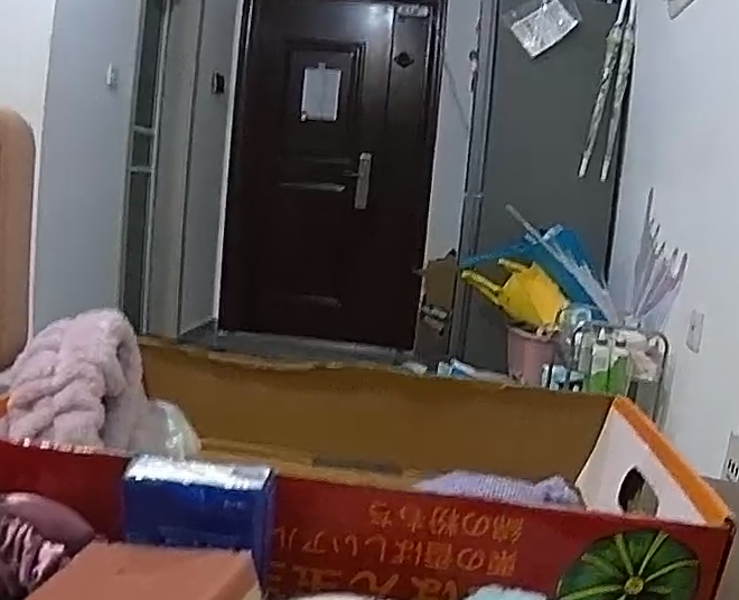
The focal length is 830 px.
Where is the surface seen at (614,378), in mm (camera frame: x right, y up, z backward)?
(583, -174, -1927)

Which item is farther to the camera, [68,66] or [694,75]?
[68,66]

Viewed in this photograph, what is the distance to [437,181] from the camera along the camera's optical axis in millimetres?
4868

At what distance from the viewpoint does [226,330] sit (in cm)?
511.6

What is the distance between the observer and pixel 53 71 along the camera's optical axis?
9.066ft

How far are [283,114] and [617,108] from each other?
2.43 meters

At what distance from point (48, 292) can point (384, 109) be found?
2544 millimetres

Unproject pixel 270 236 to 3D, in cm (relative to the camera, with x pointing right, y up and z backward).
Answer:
(-59.0, 38.6, -500.6)

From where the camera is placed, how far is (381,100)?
15.918 feet

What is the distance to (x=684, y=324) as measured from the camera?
194.9 centimetres

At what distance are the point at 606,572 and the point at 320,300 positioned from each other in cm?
473.2

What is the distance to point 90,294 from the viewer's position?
131.21 inches

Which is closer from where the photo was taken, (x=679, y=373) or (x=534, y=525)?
(x=534, y=525)

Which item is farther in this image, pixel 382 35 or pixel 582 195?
pixel 382 35

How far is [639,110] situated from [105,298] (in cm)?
230.1

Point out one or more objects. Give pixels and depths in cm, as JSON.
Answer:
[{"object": "blue packet", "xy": [197, 502], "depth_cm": 28.4}, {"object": "lilac towel", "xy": [76, 380], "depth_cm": 35.8}, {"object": "open red box", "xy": [485, 541], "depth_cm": 30.9}]

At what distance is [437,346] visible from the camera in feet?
14.64

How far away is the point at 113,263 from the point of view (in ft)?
11.70
